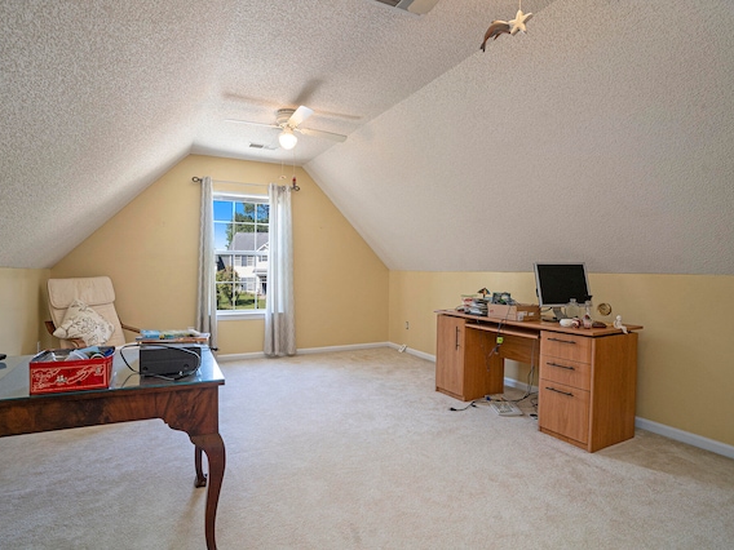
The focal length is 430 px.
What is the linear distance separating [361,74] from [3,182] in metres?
2.14

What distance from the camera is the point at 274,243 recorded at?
18.0ft

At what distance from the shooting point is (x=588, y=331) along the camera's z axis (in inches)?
113

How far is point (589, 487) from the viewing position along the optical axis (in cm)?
233

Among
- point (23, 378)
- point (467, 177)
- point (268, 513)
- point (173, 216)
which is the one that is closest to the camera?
point (23, 378)

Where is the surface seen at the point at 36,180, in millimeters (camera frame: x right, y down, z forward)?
(-1733, -498, 2234)

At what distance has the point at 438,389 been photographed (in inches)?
160

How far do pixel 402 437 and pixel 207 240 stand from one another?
3.38m

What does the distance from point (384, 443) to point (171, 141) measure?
308 cm

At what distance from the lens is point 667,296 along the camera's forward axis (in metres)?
3.13

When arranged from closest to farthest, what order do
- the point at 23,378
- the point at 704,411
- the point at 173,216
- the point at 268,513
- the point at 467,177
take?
the point at 23,378
the point at 268,513
the point at 704,411
the point at 467,177
the point at 173,216

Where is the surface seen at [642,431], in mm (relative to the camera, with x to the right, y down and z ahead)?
(2037, 1160, 3187)

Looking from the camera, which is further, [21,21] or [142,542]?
[142,542]

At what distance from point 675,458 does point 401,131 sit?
10.0 feet

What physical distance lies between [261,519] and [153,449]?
1.17 metres

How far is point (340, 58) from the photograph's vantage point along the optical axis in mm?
2727

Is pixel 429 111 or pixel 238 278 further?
pixel 238 278

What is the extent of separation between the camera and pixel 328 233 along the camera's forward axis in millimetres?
5917

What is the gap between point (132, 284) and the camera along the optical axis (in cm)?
486

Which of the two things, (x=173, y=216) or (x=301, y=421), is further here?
(x=173, y=216)

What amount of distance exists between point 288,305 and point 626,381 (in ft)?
12.4

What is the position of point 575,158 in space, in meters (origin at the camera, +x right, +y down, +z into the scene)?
(1.37, -0.77, 2.83)

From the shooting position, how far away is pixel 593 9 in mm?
2039
